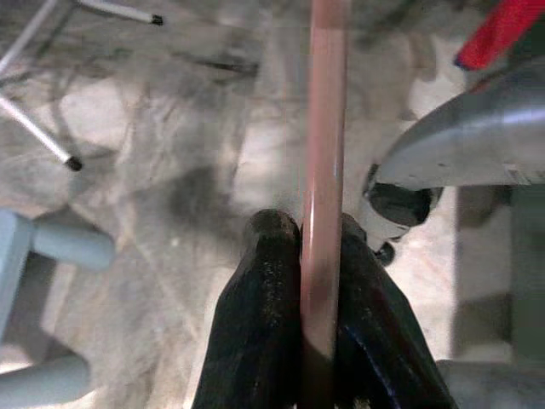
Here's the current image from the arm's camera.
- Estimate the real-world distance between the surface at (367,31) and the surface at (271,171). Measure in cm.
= 54.0
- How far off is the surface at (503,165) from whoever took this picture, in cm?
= 31.4
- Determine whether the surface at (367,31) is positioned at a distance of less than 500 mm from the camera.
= No.
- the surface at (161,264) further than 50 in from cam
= No.
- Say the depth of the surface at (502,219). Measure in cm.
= 82.8
